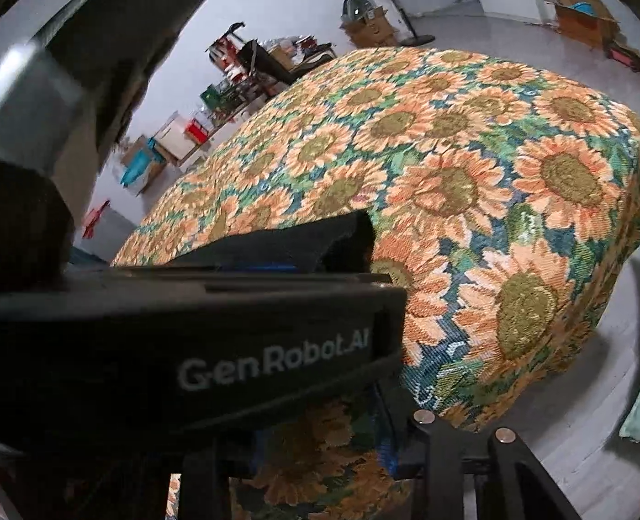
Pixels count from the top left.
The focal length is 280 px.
- estimated 3D distance, pixel (x=442, y=131) to pixel (x=194, y=121): 218.6 centimeters
- pixel (x=216, y=97) distance from viewpoint: 180.4 centimeters
- farthest of pixel (x=266, y=149) and pixel (x=442, y=131): pixel (x=266, y=149)
- pixel (x=507, y=303) depth (from camera): 10.6 centimeters
- Euclidean pixel (x=266, y=149)–pixel (x=216, y=97): 199.7 centimeters
